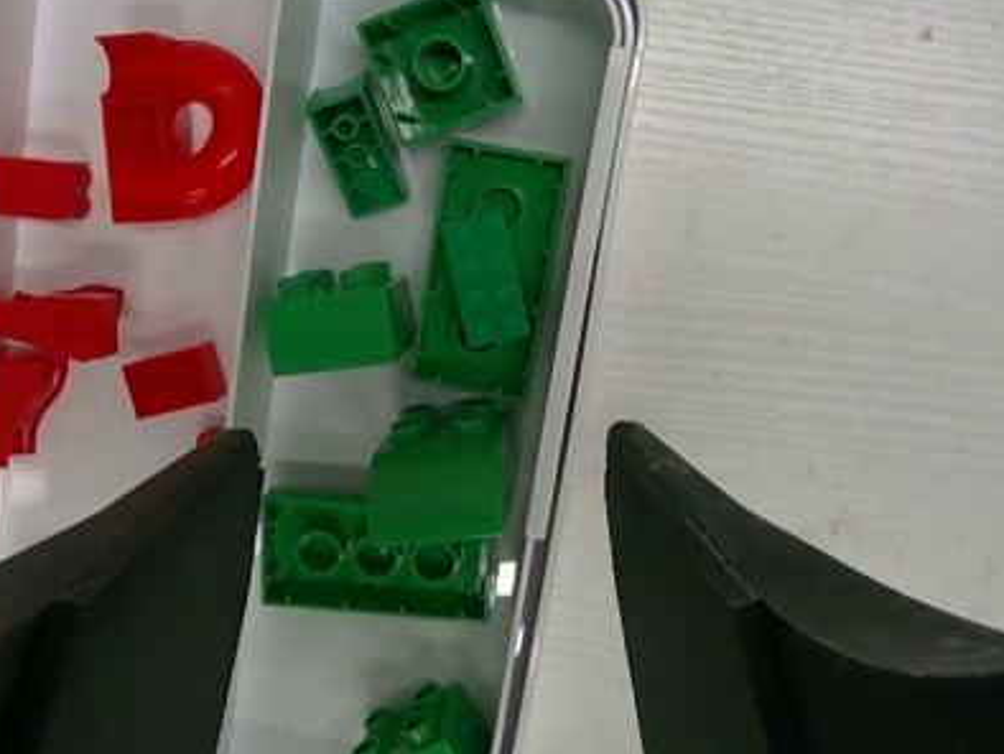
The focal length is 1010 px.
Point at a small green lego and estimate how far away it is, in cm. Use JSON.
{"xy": [442, 464], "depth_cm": 24.1}
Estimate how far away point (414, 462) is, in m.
0.243
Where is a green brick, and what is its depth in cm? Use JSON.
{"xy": [322, 324], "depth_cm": 24.6}
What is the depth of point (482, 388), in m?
0.260
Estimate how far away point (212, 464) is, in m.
0.126
